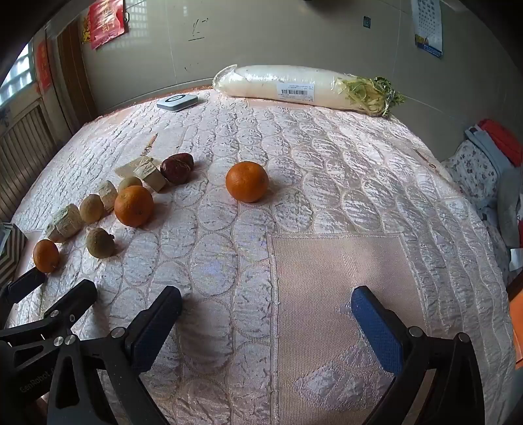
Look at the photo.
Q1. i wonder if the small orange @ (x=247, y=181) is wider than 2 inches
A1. no

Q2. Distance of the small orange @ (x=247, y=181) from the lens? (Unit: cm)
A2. The depth is 14 centimeters.

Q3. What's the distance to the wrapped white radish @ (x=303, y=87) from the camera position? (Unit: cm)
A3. Looks like 25 centimeters.

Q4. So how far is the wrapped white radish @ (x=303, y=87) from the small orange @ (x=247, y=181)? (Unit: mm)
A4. Roughly 235 millimeters.

